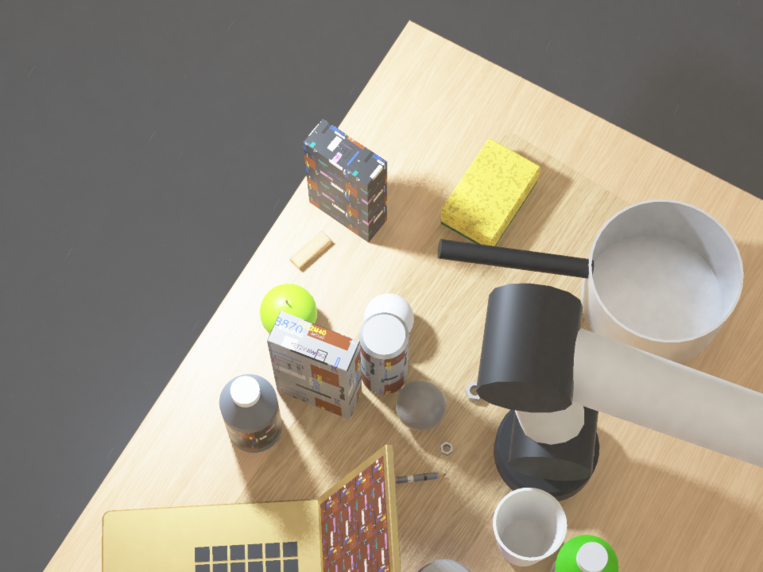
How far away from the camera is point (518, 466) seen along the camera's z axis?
1.657m

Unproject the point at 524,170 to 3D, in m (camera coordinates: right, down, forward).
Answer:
(0.167, -0.135, 1.849)

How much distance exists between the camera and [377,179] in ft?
5.667

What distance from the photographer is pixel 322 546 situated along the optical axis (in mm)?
1708

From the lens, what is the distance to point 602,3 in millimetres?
2770

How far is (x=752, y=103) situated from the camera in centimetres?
270.0

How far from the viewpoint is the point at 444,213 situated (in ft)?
6.015

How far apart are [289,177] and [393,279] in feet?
2.761

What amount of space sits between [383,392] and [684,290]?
37.0 centimetres

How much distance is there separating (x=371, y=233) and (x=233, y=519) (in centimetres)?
36.8

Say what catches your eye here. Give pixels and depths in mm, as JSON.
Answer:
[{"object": "block", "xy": [310, 250], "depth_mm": 1845}, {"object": "can", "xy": [384, 353], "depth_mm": 1668}]

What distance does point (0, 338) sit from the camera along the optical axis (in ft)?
8.357

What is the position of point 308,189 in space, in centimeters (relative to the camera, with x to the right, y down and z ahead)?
(-8.4, -11.2, 184.2)

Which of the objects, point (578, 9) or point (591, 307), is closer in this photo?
point (591, 307)

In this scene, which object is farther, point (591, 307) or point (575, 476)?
point (591, 307)

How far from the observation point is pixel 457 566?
5.338 ft

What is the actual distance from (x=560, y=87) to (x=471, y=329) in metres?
0.992
